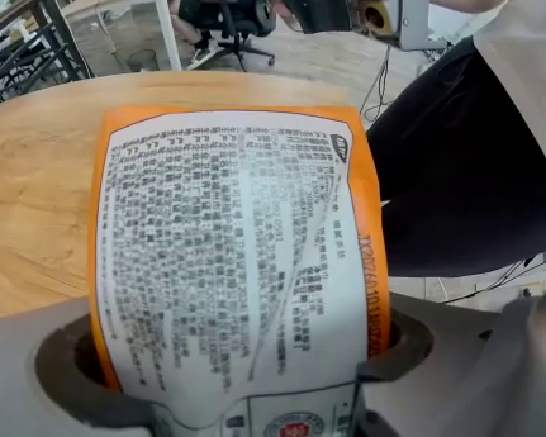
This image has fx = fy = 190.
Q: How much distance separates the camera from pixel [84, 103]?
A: 20.0cm
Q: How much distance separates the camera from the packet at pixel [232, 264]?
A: 6.2cm
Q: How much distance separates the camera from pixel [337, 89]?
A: 30.1cm
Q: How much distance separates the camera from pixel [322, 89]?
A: 29.3cm
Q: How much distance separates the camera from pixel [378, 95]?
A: 145.0cm
